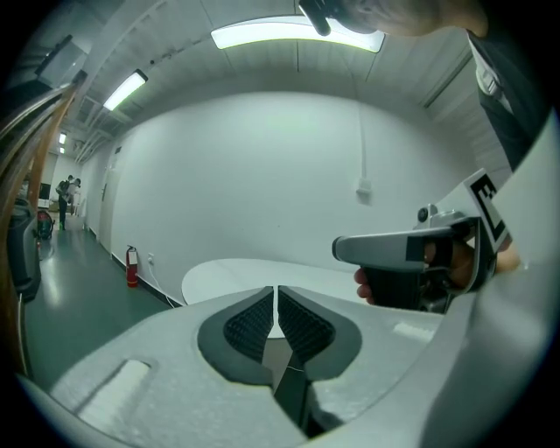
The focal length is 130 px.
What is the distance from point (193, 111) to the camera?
105.0cm

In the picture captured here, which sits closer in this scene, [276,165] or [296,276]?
[296,276]

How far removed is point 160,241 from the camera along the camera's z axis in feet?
3.377

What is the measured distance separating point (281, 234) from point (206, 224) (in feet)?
1.942

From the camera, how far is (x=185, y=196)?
100.4cm

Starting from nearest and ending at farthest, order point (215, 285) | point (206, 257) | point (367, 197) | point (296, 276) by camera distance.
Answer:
1. point (215, 285)
2. point (296, 276)
3. point (367, 197)
4. point (206, 257)

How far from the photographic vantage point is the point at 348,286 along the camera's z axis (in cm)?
57.9

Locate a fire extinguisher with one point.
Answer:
(131, 268)

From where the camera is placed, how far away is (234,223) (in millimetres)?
929

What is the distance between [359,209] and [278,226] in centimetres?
56.7

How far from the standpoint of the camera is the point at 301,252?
86.2cm

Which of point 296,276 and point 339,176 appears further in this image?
point 339,176

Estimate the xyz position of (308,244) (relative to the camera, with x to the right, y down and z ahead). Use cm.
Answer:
(19.4, 14.7, 85.8)

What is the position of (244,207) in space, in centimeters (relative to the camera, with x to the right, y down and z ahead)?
(-24.9, -10.6, 92.2)

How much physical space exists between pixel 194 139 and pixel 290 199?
3.671ft

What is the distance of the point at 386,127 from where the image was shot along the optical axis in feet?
2.628

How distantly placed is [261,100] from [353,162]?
0.996 m

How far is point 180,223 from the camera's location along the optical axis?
3.284ft
